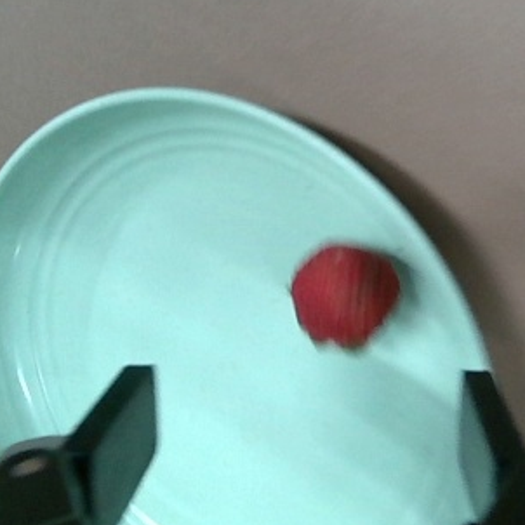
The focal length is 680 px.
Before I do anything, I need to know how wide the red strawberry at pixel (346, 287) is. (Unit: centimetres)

3.1

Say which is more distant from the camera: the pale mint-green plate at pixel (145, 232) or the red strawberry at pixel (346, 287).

pale mint-green plate

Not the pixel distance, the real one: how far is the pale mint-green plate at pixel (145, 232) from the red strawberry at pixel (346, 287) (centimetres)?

8.6

